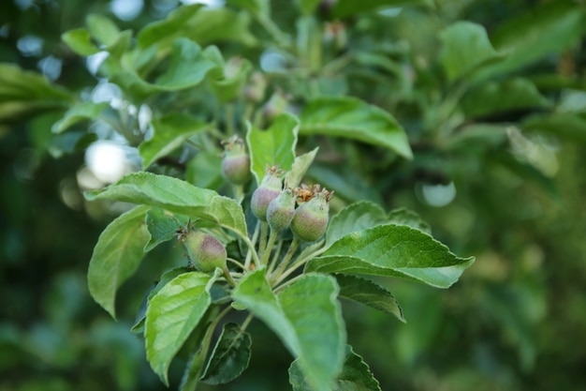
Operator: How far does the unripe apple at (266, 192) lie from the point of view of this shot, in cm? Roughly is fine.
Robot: Around 36 cm
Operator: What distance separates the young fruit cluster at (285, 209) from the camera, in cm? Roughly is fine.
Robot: Around 35 cm
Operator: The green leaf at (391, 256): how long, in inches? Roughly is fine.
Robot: Around 2 in
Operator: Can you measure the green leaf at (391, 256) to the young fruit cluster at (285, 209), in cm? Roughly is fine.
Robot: Around 4 cm
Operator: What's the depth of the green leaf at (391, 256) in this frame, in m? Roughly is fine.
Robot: Around 0.34 m
